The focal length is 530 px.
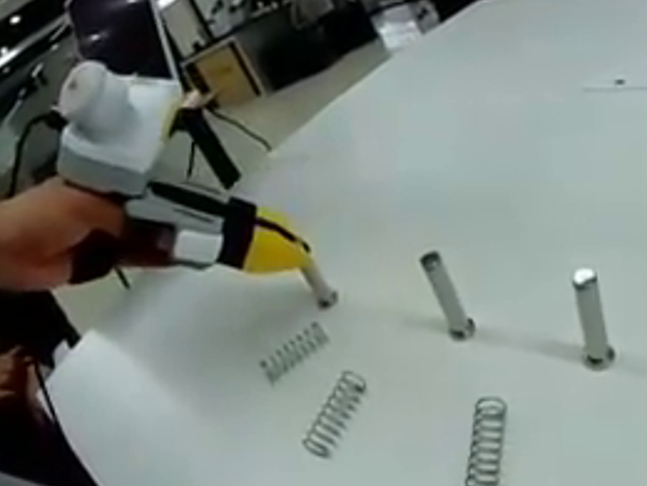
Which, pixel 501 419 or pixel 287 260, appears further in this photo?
pixel 287 260

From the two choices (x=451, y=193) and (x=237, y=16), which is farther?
(x=237, y=16)

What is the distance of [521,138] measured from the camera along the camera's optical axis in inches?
18.62

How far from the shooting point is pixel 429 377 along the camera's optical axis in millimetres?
290

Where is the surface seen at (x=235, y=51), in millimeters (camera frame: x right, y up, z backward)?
(-923, 1913, -4980)

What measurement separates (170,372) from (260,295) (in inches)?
4.10

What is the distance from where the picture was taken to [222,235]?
341 mm

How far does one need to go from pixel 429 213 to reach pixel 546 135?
14.2 cm

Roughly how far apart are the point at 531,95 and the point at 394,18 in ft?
16.351

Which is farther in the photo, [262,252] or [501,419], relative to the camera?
[262,252]

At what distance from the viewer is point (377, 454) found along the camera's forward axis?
26.3 centimetres

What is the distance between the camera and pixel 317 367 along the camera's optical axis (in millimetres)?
345

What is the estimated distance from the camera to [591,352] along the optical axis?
23.6 centimetres

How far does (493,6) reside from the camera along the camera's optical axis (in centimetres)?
103.7

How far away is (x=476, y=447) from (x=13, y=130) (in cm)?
610.1

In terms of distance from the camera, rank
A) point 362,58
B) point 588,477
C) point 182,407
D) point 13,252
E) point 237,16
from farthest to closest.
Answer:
point 237,16, point 362,58, point 182,407, point 13,252, point 588,477

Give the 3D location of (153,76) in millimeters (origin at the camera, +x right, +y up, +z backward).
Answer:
(-222, 216, -630)

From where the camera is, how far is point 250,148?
381.6 centimetres

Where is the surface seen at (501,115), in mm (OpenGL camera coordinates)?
(186, 141, -534)

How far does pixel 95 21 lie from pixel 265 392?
0.635m

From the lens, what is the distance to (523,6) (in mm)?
939

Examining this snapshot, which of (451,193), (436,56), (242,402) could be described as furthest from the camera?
(436,56)

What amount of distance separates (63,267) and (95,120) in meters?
0.101
